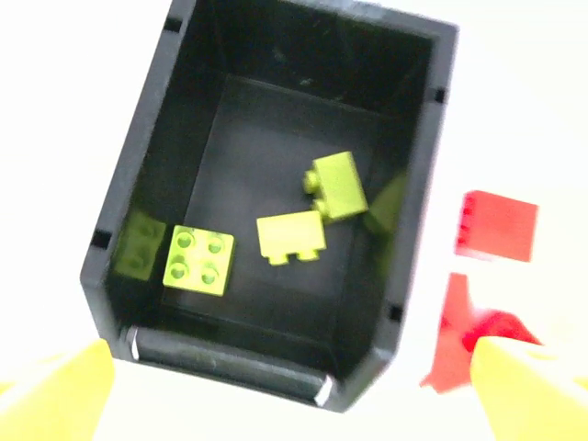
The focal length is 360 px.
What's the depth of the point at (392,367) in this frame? approx. 13.7 cm
